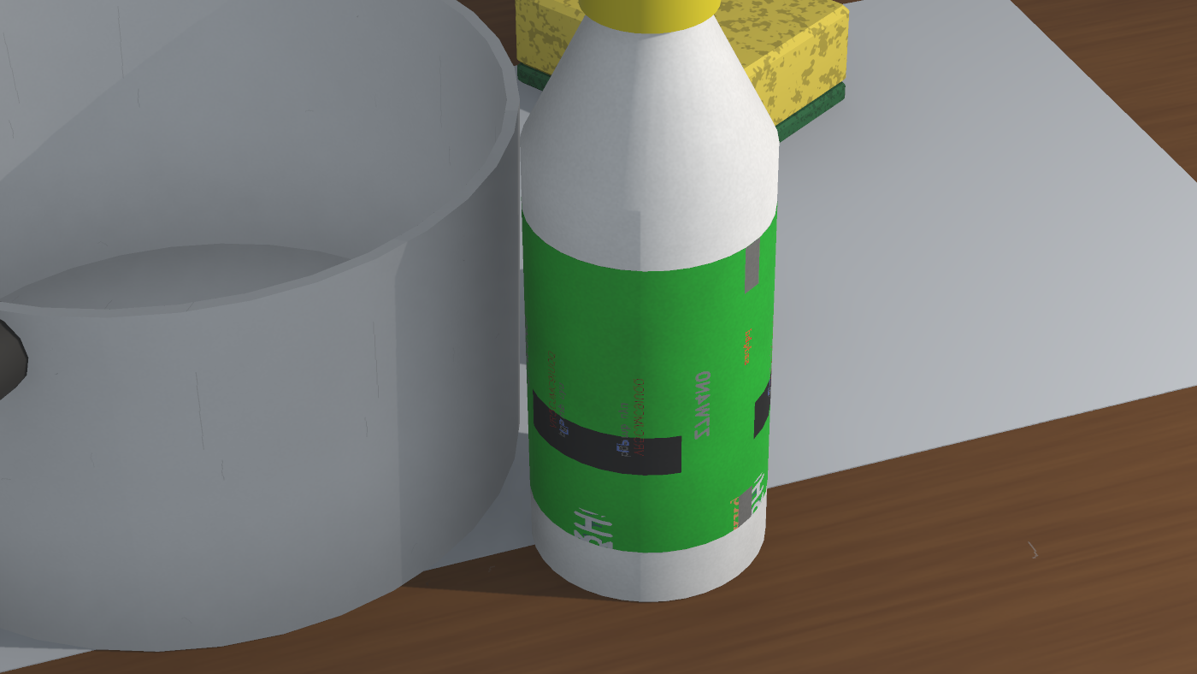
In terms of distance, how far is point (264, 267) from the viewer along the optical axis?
72.6 cm

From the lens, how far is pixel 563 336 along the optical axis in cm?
58.4

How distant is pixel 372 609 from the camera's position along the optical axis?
24.35 inches

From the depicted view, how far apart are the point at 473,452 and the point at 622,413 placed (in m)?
0.054

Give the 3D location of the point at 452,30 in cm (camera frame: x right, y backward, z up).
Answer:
(-3.6, -65.9, 7.6)

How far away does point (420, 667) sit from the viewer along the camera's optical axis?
602 millimetres

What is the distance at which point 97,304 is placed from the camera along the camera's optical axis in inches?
28.06

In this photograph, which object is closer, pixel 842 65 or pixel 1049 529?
pixel 1049 529

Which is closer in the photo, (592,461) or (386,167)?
(592,461)

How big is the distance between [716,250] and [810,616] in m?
0.099

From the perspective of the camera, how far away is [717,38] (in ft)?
1.836

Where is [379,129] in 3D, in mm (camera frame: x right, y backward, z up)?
(-58, -700, 55)

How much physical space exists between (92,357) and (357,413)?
0.204 ft

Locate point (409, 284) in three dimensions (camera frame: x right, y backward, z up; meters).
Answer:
(-0.041, -0.578, 0.011)

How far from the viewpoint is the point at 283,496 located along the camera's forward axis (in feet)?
1.929

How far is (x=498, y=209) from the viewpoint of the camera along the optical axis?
23.80 inches

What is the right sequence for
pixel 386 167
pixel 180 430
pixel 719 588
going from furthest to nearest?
1. pixel 386 167
2. pixel 719 588
3. pixel 180 430

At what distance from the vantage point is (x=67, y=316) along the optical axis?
21.66 inches

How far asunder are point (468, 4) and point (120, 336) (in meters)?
0.326

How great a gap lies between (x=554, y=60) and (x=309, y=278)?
9.94 inches

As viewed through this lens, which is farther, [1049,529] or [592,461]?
[1049,529]

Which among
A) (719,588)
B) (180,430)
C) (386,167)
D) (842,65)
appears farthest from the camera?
(842,65)

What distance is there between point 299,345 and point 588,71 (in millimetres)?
85
